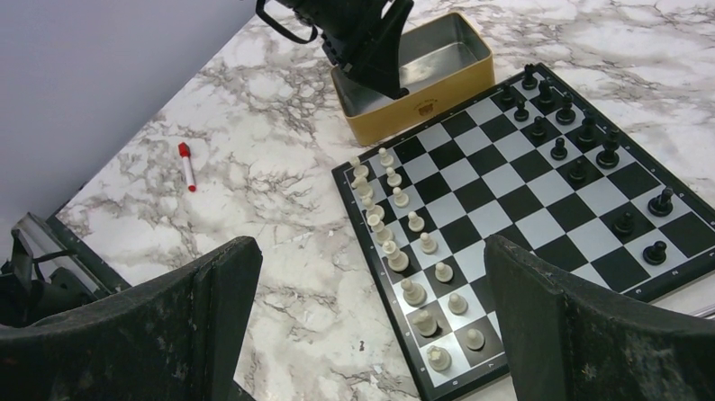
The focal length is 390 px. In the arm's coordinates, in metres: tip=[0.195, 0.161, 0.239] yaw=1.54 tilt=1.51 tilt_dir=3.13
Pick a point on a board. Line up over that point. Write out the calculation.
Board: at (486, 185)
Going straight down, the gripper lands at: (457, 367)
Error right in the image ≈ 0.049 m
Error up in the image ≈ 0.169 m
Image right, in the arm's axes = (cos(yaw), sin(yaw)) = (cos(1.54), sin(1.54)) = (0.031, 1.000)
Image up, in the arm's axes = (-sin(yaw), cos(yaw)) = (-1.000, 0.031)
Move = error right * image right + error up * image up = 0.049 * (0.031, 1.000) + 0.169 * (-1.000, 0.031) = (-0.167, 0.054) m
Goal = tip + move = (0.195, 0.161) + (-0.167, 0.054) = (0.028, 0.215) m
Distance to move = sqrt((-0.167)^2 + 0.054^2) = 0.176 m
Already lined up (within 0.02 m)? 0.176 >= 0.02, so no
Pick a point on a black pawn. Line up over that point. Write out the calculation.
Black pawn: at (653, 254)
Going straight down, the gripper lands at: (457, 367)
Error right in the image ≈ 0.164 m
Error up in the image ≈ 0.069 m
Image right, in the arm's axes = (cos(yaw), sin(yaw)) = (cos(1.54), sin(1.54)) = (0.031, 1.000)
Image up, in the arm's axes = (-sin(yaw), cos(yaw)) = (-1.000, 0.031)
Move = error right * image right + error up * image up = 0.164 * (0.031, 1.000) + 0.069 * (-1.000, 0.031) = (-0.064, 0.166) m
Goal = tip + move = (0.195, 0.161) + (-0.064, 0.166) = (0.131, 0.327) m
Distance to move = sqrt((-0.064)^2 + 0.166^2) = 0.178 m
Already lined up (within 0.02 m)? 0.178 >= 0.02, so no
